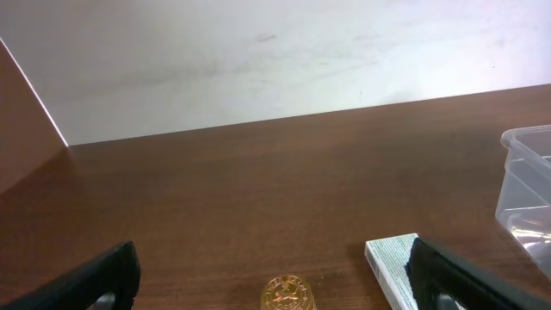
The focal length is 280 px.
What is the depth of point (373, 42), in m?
0.537
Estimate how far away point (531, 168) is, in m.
0.233
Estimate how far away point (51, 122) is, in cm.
63.8
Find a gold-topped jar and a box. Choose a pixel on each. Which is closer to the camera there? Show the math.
Gold-topped jar: pixel (287, 295), depth ≈ 20.5 cm
Box: pixel (392, 269), depth ≈ 23.8 cm
Compare the depths: 20.5 < 23.8
Closer to the camera: gold-topped jar
